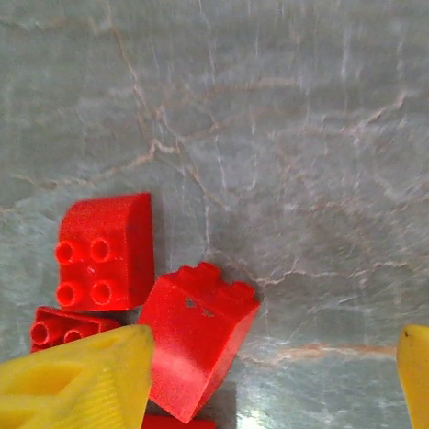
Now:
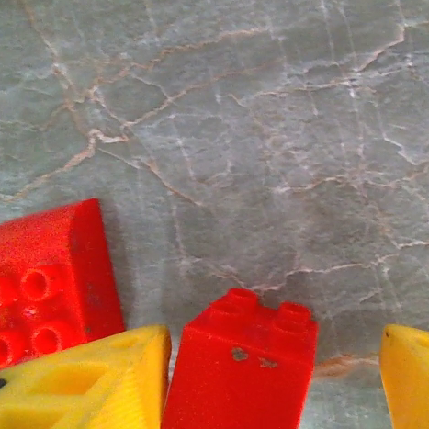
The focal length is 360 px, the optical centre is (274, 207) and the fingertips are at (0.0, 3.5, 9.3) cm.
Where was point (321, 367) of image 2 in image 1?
[301, 350]
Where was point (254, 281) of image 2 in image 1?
[260, 275]
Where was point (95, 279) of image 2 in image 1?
[141, 254]
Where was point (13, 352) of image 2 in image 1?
[76, 297]
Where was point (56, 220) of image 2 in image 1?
[119, 205]
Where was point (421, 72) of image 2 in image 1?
[412, 131]
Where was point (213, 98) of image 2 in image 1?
[249, 129]
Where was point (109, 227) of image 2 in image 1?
[156, 216]
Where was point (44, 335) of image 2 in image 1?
[100, 288]
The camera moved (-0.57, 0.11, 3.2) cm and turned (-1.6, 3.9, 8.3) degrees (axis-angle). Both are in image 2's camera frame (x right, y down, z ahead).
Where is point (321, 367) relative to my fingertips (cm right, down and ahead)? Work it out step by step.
Same point in image 1: (301, 350)
Lens distortion: small
Without the rotation = (301, 350) rotated by (1.6, -3.9, -8.3) degrees = (296, 334)
Shift in y = 334 - 367 = -33 px
Pixels from centre = 334 - 207 = 127 px
Depth = (focal length * move down - pixels from centre * move ahead) / shift = (360 * 0.11 - 127 * 3.2) / (-33) = (39.6 - 406.4) / (-33) = -366.8 / (-33) = 11.1 cm
Right of the camera = (x - centre x) * depth / focal length = (321 - 274) * 11.1 / 360 = 1.4 cm
Down from the camera = (y - centre y) * depth / focal length = (367 - 207) * 11.1 / 360 = 4.9 cm
From the fingertips = (right, down, depth) - fingertips = (1.4, 4.9, 11.1) - (0.0, 3.5, 9.3) = (1.4, 1.4, 1.8) cm
Between the fingers? no
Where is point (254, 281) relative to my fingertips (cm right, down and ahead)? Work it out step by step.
Same point in image 1: (260, 275)
Lens distortion: small
Without the rotation = (260, 275) rotated by (1.6, -3.9, -8.3) degrees = (245, 268)
Shift in y = 268 - 281 = -13 px
Pixels from centre = 268 - 207 = 61 px
Depth = (focal length * move down - pixels from centre * move ahead) / shift = (360 * 0.11 - 61 * 3.2) / (-13) = (39.6 - 195.2) / (-13) = -155.6 / (-13) = 12.0 cm
Right of the camera = (x - centre x) * depth / focal length = (254 - 274) * 12.0 / 360 = -0.7 cm
Down from the camera = (y - centre y) * depth / focal length = (281 - 207) * 12.0 / 360 = 2.5 cm
From the fingertips = (right, down, depth) - fingertips = (-0.7, 2.5, 12.0) - (0.0, 3.5, 9.3) = (-0.7, -1.0, 2.7) cm
Between the fingers? no
